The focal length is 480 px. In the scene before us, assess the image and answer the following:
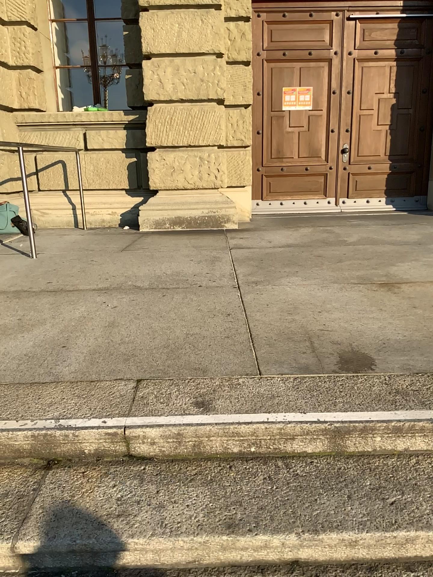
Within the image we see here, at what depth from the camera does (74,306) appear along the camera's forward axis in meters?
2.78

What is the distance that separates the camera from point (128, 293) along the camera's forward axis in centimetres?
304

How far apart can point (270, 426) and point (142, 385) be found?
53 cm

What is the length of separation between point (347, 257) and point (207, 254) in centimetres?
117

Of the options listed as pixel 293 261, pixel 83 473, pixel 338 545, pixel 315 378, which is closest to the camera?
pixel 338 545

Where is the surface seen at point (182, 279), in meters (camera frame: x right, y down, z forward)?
(-0.23, -0.02, 3.34)

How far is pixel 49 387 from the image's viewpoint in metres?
1.79

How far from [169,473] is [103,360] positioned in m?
0.67

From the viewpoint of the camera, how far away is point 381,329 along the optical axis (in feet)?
7.56

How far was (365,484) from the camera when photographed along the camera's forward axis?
1433mm

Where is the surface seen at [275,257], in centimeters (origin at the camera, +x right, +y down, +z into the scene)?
(50, -21, 400)

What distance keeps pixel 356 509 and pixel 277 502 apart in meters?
0.22

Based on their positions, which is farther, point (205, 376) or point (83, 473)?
point (205, 376)

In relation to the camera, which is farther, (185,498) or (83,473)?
(83,473)

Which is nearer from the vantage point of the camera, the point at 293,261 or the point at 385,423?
the point at 385,423

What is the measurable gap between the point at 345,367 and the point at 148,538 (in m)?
0.99

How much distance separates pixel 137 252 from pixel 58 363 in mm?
2412

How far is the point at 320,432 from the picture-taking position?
157 centimetres

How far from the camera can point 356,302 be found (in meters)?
2.74

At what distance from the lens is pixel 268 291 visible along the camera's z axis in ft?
9.90

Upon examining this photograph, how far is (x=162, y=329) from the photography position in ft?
7.81

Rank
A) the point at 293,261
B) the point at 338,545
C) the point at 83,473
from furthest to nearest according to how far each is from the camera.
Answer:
the point at 293,261
the point at 83,473
the point at 338,545

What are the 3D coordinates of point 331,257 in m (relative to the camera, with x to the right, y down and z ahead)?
(0.95, -0.21, 3.91)
